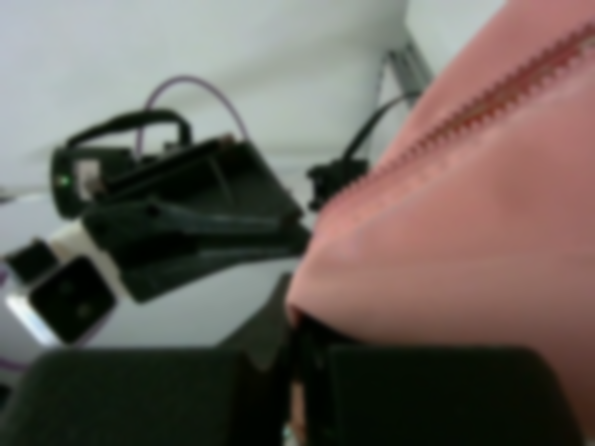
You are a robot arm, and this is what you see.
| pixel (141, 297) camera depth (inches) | 8.7 |
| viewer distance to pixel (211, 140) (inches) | 8.8 |
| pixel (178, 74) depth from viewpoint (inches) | 29.7 |
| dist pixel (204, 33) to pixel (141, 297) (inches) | 25.0 |
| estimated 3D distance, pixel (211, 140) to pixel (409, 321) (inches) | 7.0 |
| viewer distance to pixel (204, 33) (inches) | 27.3 |
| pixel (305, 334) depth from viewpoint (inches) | 3.4 |
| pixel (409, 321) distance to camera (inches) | 3.3 |
